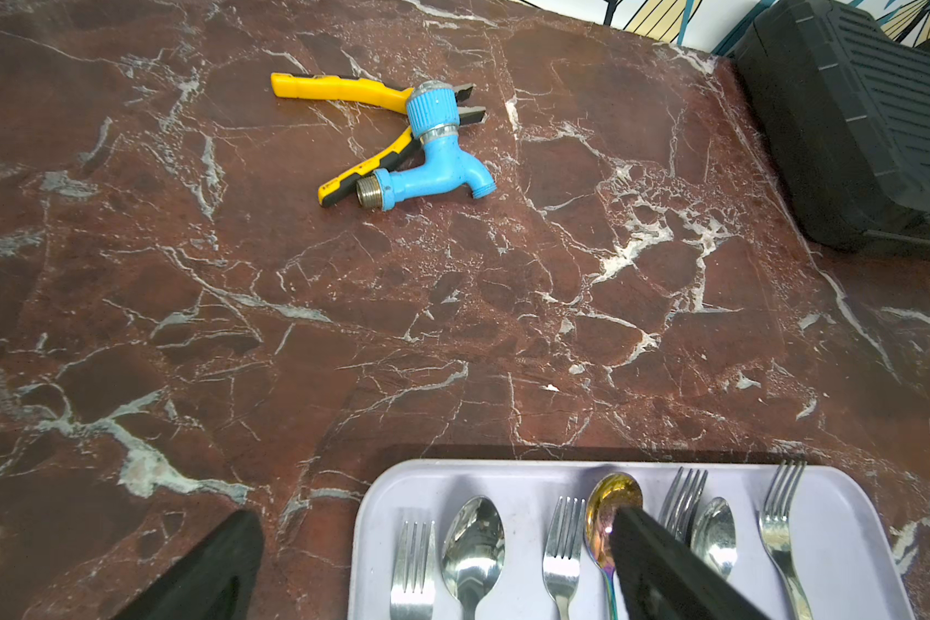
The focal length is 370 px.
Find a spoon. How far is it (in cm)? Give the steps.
Pixel: (475, 543)
Edges: (442, 569), (500, 571)
Span in the image = √((500 - 442)² + (571 - 569)²) = 58 px
Real span ≈ 3.2 cm
Depth = focal length × real span / span in the image = 370 × 3.2 / 58 = 20.4 cm
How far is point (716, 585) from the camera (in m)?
0.068
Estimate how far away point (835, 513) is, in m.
0.282
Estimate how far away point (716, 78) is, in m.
0.458
